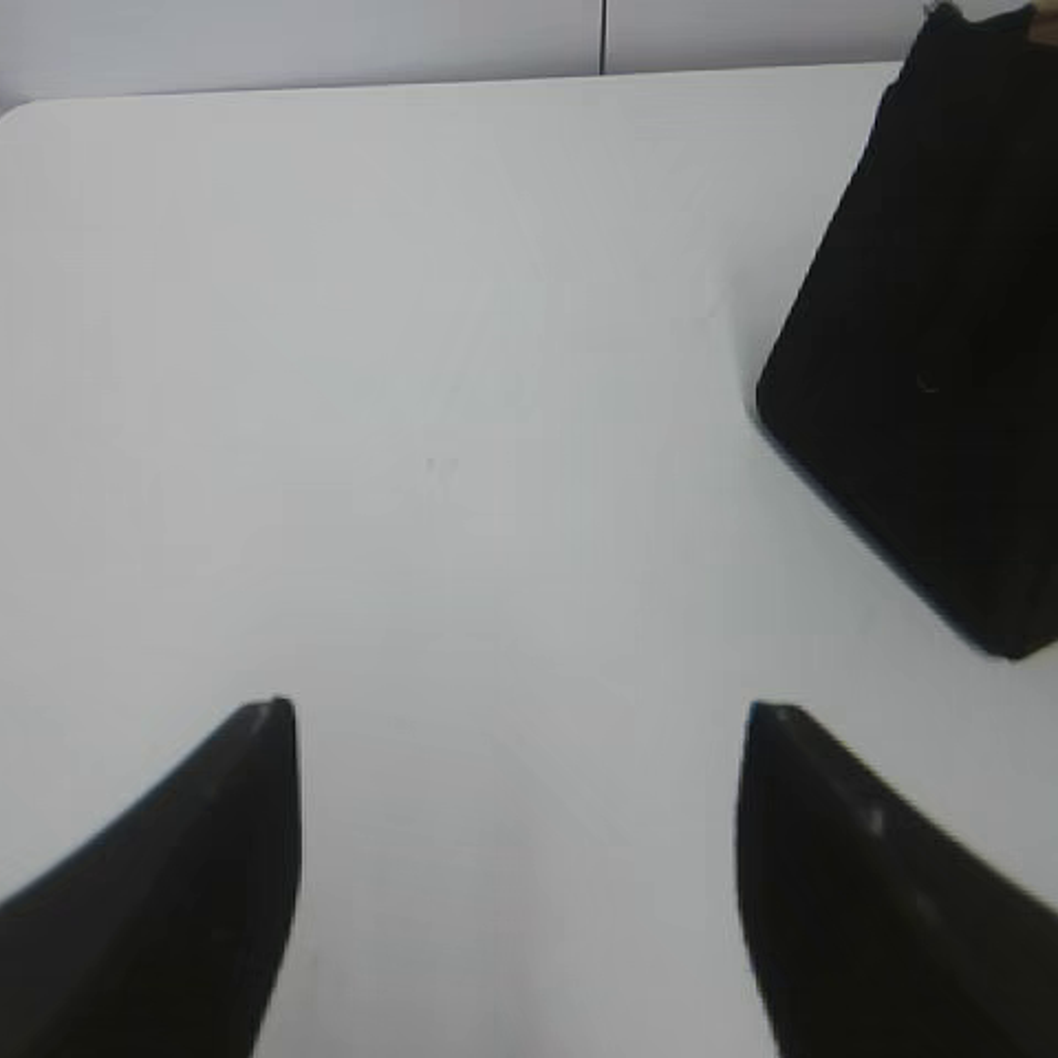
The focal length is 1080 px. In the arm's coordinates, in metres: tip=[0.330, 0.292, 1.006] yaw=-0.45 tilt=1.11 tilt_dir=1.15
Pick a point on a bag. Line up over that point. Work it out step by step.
Bag: at (1001, 331)
Going straight down, the gripper lands: below the picture
Offset right in the picture: about 0.165 m
Offset up in the picture: about 0.238 m
Picture right, in the arm's axes = (cos(yaw), sin(yaw)) = (cos(-0.45), sin(-0.45)) = (0.900, -0.435)
Picture up, in the arm's axes = (-sin(yaw), cos(yaw)) = (0.435, 0.900)
Move = offset right * picture right + offset up * picture up = 0.165 * (0.900, -0.435) + 0.238 * (0.435, 0.900) = (0.252, 0.142) m
New position = tip + move = (0.330, 0.292) + (0.252, 0.142) = (0.582, 0.434) m
Distance to move = sqrt(0.252^2 + 0.142^2) = 0.289 m
Lined up to begin with (within 0.02 m)? 0.289 >= 0.02, so no
